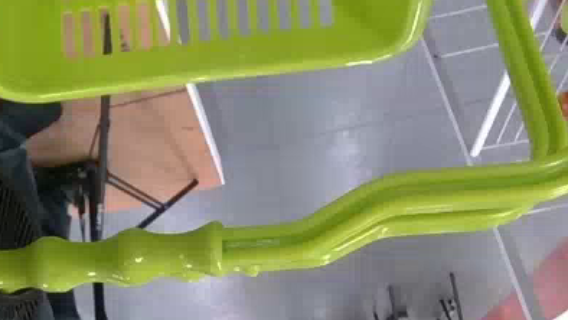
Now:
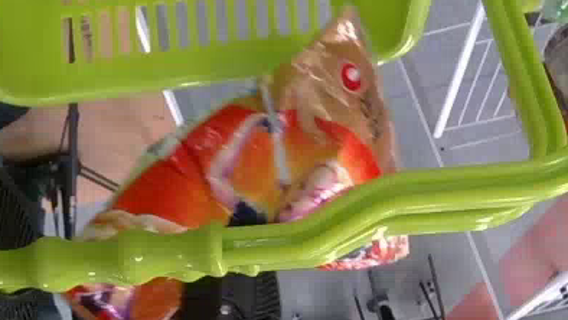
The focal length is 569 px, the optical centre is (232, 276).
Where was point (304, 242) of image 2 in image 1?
moved
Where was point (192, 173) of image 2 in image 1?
moved
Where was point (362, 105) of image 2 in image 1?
moved
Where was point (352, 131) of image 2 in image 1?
moved
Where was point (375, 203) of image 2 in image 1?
moved
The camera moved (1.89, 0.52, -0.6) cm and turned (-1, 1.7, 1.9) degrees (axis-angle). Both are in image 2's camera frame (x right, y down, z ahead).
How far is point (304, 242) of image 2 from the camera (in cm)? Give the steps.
Same point in image 1: it moved, so can't triangulate
Depth: about 15.2 cm
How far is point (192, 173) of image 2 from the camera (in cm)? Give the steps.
Same point in image 1: it moved, so can't triangulate
Depth: about 27.7 cm
